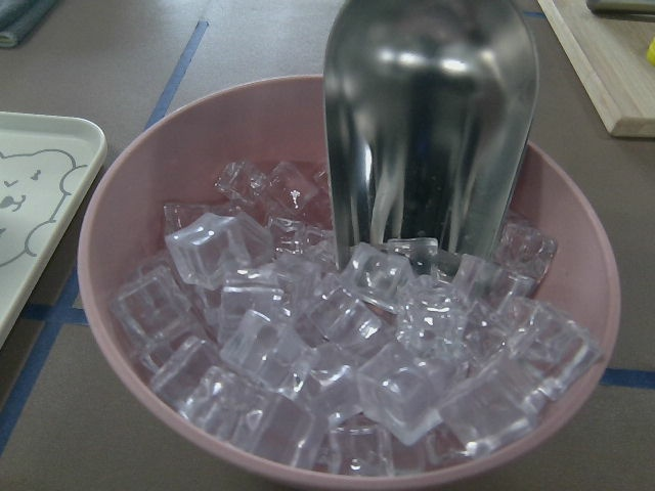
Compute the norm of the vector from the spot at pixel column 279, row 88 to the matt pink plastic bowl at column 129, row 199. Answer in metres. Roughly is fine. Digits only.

0.10

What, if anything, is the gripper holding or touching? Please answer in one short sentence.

No gripper fingers are visible in the image, and nothing is plainly seen being held.

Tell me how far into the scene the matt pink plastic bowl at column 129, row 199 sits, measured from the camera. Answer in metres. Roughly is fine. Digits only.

0.22

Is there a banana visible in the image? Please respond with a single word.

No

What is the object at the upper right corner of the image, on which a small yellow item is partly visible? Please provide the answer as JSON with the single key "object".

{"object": "wooden board"}

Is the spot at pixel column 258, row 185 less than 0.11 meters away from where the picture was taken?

No.

